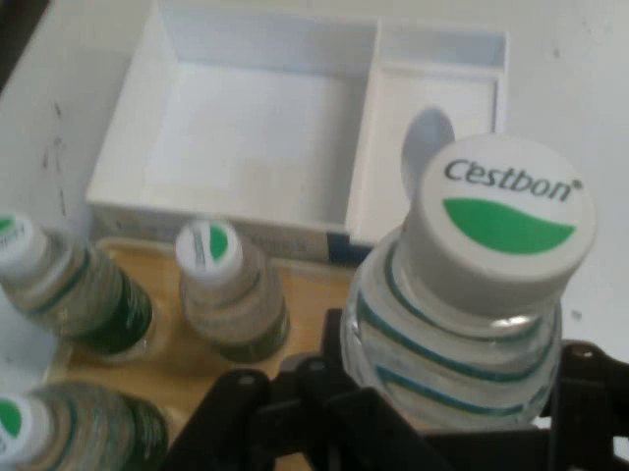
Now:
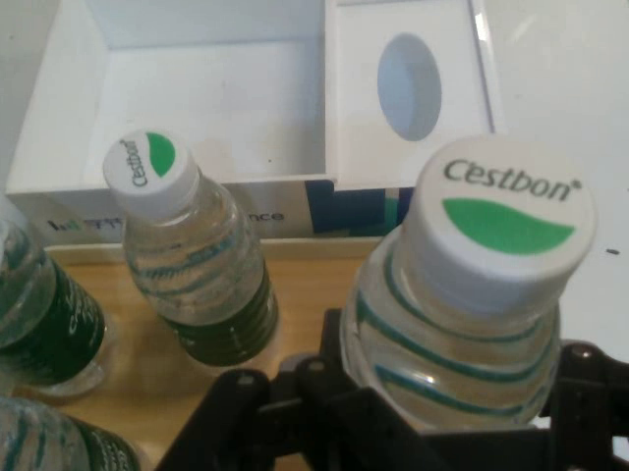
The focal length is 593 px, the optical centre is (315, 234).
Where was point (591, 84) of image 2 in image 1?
[592, 163]
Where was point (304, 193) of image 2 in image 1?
[325, 238]
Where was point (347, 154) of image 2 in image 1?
[364, 211]
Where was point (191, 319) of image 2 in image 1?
[221, 338]
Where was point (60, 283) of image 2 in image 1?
[125, 290]
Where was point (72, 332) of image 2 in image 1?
[128, 324]
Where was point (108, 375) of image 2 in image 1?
[149, 349]
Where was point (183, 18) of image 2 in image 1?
[248, 44]
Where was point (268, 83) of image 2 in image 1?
[312, 114]
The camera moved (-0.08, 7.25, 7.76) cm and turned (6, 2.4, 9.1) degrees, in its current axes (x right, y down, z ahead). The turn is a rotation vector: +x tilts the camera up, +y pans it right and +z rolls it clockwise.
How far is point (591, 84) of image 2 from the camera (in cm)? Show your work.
In image 1: (592, 163)
Lens distortion: small
Without the rotation = (592, 163) rotated by (-6, -2.4, -9.1) degrees = (550, 186)
Disparity in y = 186 - 84 = 102 px
Pixels from centre = 186 - 234 = -48 px
Depth = (focal length × move down - pixels from centre × move ahead) / disparity = (593 × 7.25 - (-48) × 7.76) / 102 = (4299.25 - (-372.48)) / 102 = 4671.73 / 102 = 45.8 cm
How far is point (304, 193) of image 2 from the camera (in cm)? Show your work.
In image 1: (325, 238)
Lens distortion: small
Without the rotation = (325, 238) rotated by (-6, -2.4, -9.1) degrees = (306, 300)
Disparity in y = 300 - 193 = 107 px
Pixels from centre = 300 - 234 = 66 px
Depth = (focal length × move down - pixels from centre × move ahead) / disparity = (593 × 7.25 - 66 × 7.76) / 107 = (4299.25 - 512.16) / 107 = 3787.09 / 107 = 35.4 cm
